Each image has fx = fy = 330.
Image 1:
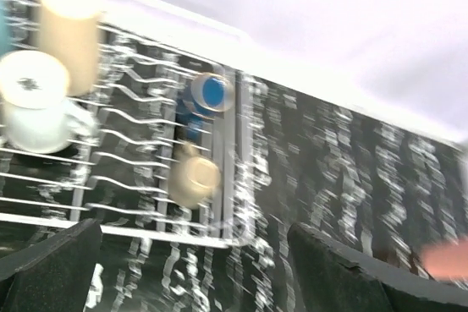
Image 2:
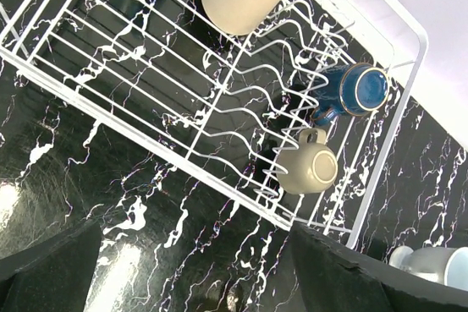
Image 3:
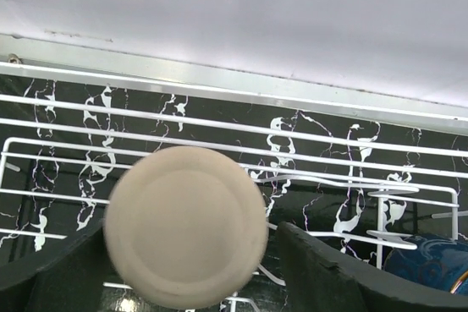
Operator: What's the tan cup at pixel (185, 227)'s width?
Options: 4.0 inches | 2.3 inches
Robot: 2.3 inches
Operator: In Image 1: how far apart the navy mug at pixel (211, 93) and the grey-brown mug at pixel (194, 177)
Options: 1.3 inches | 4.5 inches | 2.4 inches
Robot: 4.5 inches
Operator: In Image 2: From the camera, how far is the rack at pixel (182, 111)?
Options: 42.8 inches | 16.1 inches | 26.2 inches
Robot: 16.1 inches
